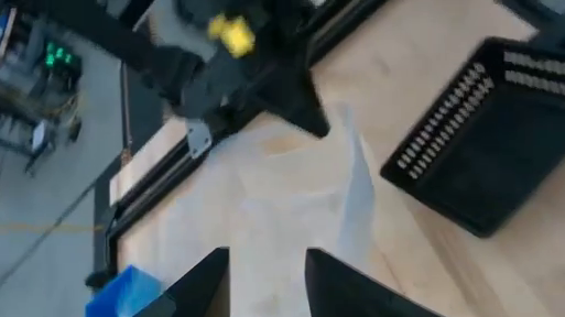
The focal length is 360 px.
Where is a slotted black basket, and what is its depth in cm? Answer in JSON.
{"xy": [503, 124], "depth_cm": 32.5}
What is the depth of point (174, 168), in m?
0.678
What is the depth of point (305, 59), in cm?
26.4
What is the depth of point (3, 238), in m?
4.397
